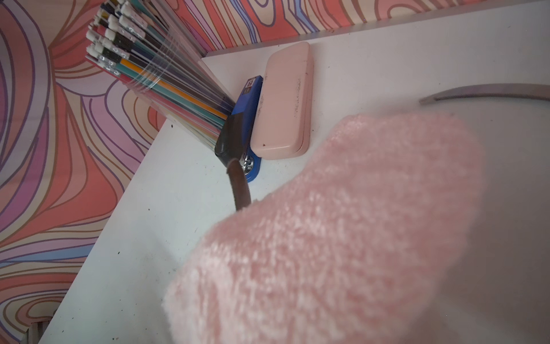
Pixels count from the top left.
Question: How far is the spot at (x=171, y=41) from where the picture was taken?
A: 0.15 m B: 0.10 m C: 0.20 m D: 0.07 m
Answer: C

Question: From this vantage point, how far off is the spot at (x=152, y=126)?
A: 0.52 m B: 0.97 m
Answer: A

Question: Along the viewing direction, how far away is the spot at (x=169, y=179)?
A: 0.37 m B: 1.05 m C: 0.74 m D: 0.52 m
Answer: A

